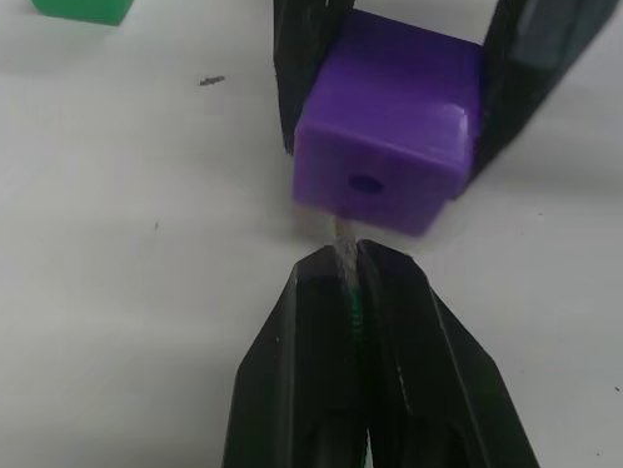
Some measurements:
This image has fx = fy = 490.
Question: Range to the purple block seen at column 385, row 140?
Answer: 7.6 cm.

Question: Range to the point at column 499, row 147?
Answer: 7.6 cm.

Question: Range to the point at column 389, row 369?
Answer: 6.3 cm.

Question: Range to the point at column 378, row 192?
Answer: 8.4 cm.

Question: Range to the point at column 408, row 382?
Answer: 6.0 cm.

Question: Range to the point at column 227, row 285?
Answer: 11.1 cm.

